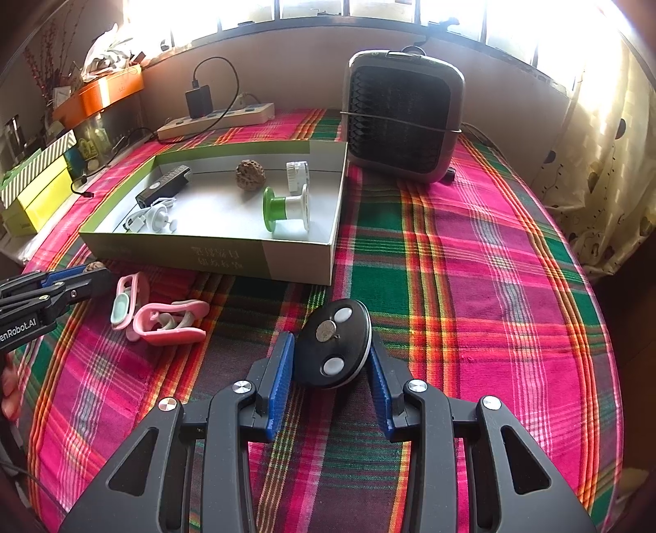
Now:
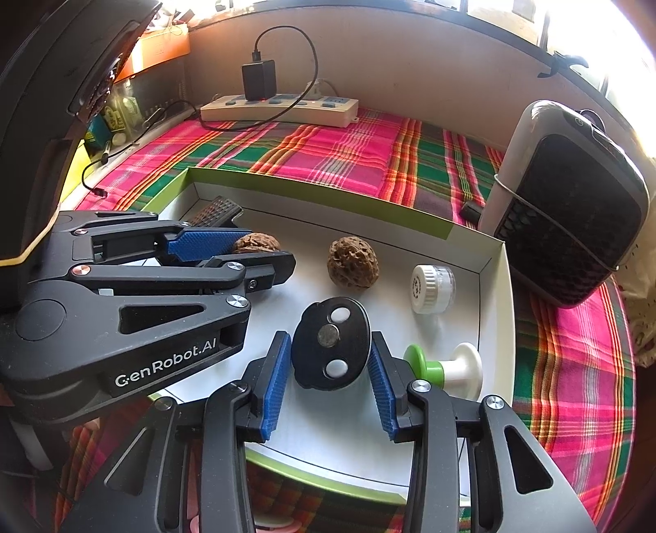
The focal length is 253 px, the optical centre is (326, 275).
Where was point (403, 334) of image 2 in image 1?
hidden
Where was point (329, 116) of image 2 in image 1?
[250, 117]
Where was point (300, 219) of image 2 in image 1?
[224, 170]
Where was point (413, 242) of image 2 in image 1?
[291, 162]
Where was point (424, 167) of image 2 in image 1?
[319, 133]
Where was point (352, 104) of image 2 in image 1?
[268, 105]
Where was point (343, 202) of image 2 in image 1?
[245, 149]
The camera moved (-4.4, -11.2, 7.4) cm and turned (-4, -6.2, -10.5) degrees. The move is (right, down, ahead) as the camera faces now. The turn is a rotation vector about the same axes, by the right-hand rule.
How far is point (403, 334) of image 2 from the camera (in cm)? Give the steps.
In image 1: hidden, so can't triangulate
Depth by eye ≈ 13.3 cm
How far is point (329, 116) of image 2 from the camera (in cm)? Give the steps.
In image 1: (250, 117)
Lens distortion: too large to triangulate
Depth by eye ≈ 28.6 cm
